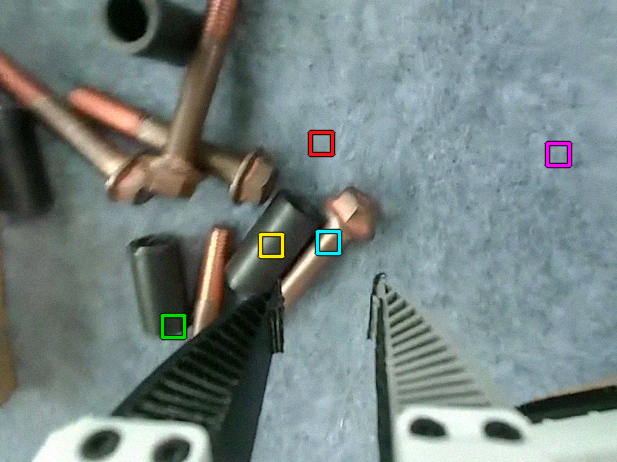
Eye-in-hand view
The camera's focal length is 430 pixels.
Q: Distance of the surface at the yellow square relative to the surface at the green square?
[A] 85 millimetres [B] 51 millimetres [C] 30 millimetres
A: B
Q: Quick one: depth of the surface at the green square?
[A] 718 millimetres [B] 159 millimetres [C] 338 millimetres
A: B
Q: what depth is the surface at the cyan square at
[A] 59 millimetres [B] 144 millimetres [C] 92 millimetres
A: B
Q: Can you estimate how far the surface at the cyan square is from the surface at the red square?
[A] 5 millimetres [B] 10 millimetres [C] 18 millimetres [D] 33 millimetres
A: D
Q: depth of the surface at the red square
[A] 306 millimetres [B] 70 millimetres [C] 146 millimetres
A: C
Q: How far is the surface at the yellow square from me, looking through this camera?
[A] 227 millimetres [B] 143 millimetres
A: B
